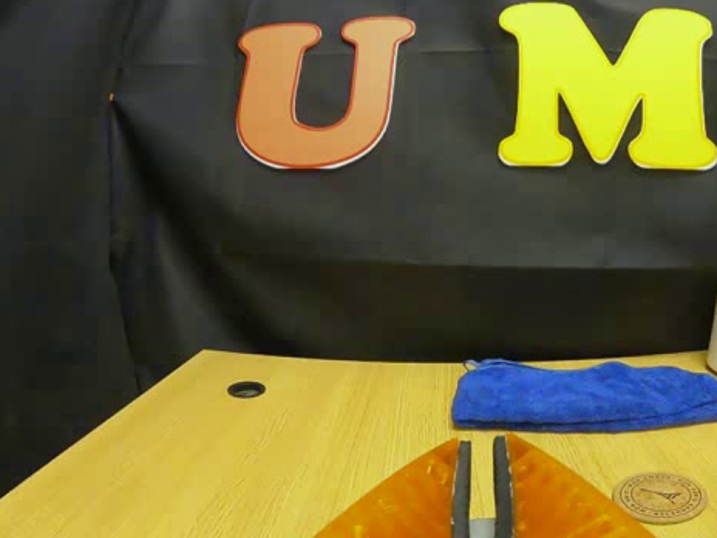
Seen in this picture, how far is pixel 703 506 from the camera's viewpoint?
1.020 feet

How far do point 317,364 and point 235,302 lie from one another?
0.19 meters

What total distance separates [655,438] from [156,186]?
89.2 centimetres

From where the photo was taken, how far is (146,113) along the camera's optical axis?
0.82 meters

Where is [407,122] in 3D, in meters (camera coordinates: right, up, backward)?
(0.067, 0.251, -0.720)

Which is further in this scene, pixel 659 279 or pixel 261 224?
pixel 261 224

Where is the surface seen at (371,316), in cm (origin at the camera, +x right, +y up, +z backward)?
(1.9, -8.3, -76.6)

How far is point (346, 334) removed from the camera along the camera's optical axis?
0.79 m

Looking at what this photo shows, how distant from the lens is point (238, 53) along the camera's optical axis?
80.1cm

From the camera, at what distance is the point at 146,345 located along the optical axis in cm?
88.6

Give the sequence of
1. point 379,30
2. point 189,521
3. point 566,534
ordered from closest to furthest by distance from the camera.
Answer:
1. point 566,534
2. point 189,521
3. point 379,30

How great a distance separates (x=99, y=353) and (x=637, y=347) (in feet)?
3.04

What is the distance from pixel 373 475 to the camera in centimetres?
45.1

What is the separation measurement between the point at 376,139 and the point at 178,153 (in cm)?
36.0

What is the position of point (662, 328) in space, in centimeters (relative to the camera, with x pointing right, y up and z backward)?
(46.4, -11.5, -65.8)

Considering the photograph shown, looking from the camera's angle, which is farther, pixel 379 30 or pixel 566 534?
pixel 379 30

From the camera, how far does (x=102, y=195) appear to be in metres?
0.82

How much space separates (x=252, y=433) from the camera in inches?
21.09

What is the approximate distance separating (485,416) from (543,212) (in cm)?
34.3

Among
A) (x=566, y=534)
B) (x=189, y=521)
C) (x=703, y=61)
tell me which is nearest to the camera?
(x=566, y=534)

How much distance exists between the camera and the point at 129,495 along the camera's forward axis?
384 millimetres

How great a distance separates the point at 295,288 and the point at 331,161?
232mm

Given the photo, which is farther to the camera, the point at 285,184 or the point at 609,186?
the point at 285,184
